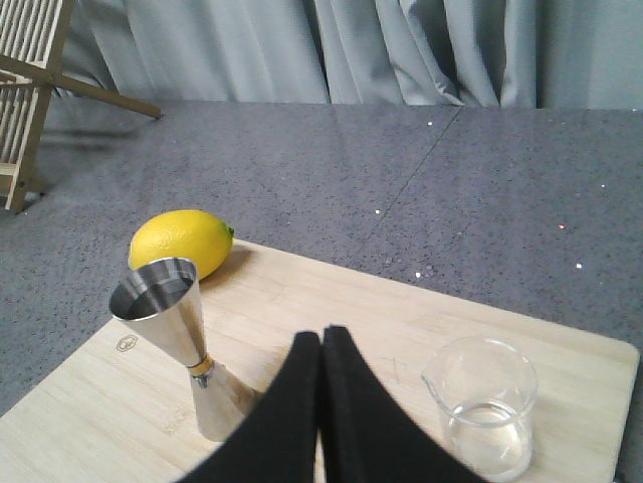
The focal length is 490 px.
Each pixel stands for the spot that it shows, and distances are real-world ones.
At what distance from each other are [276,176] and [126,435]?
34.3 cm

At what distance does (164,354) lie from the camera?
381mm

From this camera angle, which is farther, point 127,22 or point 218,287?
point 127,22

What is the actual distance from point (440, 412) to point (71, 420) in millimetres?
260

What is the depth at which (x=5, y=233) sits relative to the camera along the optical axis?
0.64 meters

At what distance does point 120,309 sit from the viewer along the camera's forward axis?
0.856 ft

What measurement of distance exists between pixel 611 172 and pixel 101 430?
1.544 feet

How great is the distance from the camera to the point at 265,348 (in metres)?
0.36

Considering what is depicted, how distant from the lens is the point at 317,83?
0.73 metres

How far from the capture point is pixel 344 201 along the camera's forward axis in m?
0.52

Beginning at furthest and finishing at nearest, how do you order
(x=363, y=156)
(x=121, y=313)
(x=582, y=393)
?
(x=363, y=156) > (x=582, y=393) > (x=121, y=313)

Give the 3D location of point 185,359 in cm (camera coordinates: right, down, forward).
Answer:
(-8.0, 7.3, 28.2)

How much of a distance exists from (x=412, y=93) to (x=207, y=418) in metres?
0.50

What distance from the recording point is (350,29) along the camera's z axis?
0.63 metres

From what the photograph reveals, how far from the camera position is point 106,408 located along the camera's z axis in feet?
1.16

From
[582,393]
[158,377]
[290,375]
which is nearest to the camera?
[290,375]

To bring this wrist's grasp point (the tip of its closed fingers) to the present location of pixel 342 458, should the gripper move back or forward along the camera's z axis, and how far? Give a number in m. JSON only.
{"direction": "back", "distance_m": 0.047}

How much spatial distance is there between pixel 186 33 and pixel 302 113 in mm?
244

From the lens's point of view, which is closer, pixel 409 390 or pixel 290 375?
pixel 290 375

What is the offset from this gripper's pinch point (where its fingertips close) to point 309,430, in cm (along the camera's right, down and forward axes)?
(-0.3, -0.2, -4.3)

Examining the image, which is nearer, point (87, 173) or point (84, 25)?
point (87, 173)

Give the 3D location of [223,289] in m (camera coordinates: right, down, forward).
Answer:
(-0.088, 0.050, 0.424)

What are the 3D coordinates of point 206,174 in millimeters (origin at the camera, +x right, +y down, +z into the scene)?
(-155, -74, 644)

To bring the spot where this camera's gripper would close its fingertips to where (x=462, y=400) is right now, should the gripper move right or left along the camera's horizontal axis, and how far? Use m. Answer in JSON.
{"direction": "right", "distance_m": 0.072}

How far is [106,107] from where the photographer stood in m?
0.97

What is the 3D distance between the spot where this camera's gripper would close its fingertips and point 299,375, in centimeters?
2.8
